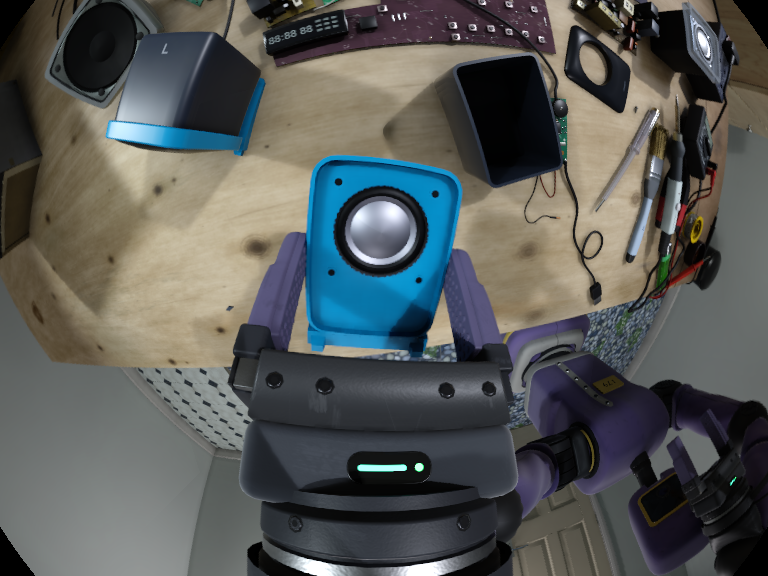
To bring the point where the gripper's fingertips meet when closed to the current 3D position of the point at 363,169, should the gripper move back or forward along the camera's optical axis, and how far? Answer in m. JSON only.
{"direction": "back", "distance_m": 0.023}

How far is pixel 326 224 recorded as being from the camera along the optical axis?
0.12 metres

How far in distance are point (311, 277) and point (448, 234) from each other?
0.221ft

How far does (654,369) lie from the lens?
1.33m

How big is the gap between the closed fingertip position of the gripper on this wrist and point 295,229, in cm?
11.2

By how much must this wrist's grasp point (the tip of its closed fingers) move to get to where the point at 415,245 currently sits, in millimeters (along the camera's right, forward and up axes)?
(18, -3, 3)

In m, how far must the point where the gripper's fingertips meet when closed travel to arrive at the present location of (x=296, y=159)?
0.11

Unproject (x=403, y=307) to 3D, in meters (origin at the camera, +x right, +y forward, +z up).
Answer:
(0.010, 0.138, -0.010)

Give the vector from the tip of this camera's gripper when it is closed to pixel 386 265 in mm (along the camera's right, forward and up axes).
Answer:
(4, 1, -6)

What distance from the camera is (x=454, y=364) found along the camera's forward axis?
0.239 ft

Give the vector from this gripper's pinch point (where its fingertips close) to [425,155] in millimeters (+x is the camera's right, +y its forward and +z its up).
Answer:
(34, 55, 81)

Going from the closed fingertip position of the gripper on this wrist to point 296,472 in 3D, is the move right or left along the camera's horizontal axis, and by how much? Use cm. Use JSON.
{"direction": "left", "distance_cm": 1.6}

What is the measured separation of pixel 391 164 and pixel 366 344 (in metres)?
0.09

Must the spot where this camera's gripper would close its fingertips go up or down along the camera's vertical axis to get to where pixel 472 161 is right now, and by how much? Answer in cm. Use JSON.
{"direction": "up", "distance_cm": 6.5}

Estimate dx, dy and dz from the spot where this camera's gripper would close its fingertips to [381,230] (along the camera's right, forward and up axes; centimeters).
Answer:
(0.2, -0.9, 0.9)

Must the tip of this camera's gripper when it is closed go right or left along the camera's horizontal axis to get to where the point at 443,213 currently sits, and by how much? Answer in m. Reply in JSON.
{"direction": "right", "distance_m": 0.030}

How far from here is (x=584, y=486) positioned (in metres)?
0.29

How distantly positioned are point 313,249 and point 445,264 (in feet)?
0.20

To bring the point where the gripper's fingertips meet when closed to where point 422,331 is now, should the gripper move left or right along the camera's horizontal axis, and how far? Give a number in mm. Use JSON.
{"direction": "right", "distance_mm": 23}

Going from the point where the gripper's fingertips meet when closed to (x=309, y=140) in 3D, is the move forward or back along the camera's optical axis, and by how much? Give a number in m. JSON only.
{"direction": "forward", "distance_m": 0.044}
